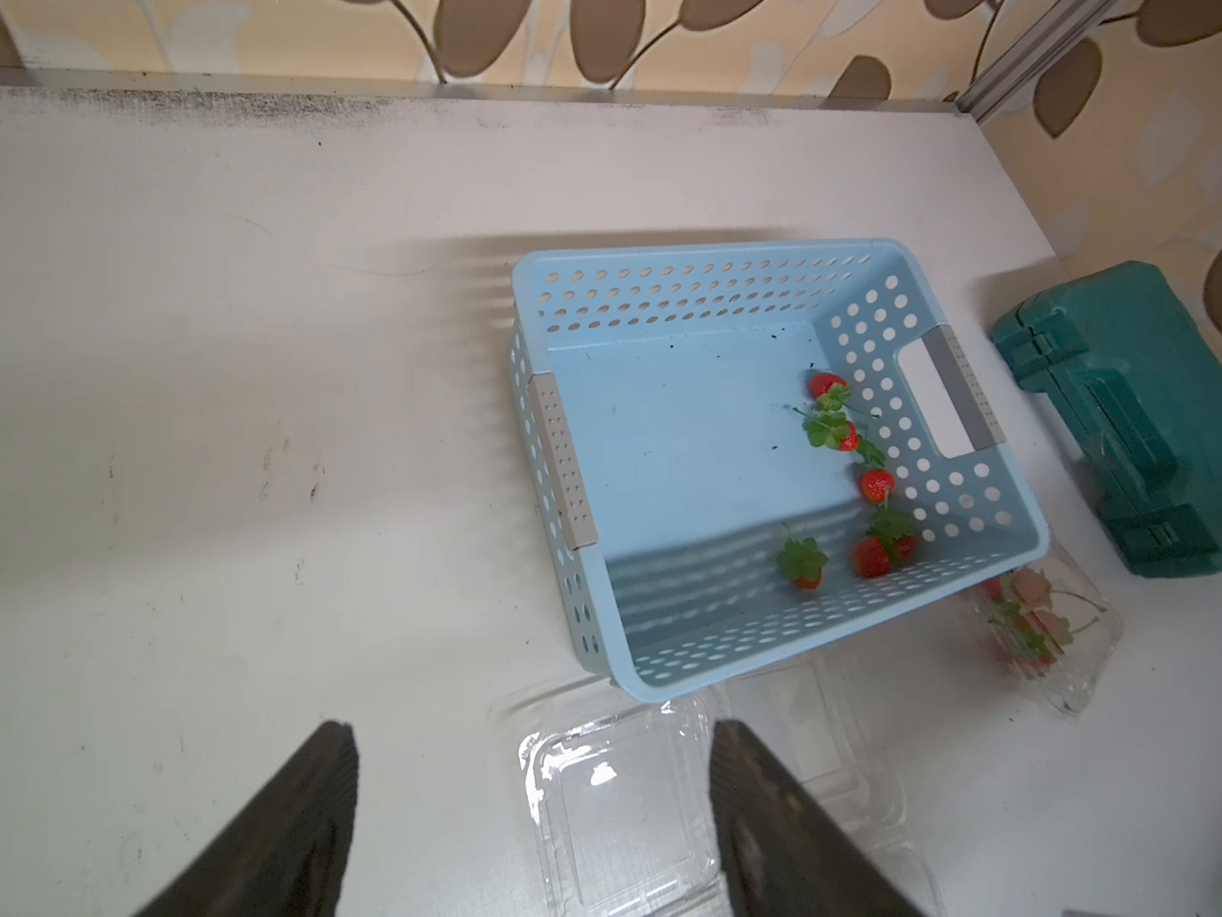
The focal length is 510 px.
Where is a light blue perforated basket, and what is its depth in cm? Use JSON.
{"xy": [699, 262], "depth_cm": 31.1}
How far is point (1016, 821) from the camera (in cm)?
33.0
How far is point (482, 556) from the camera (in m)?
0.294
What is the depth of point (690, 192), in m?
0.441
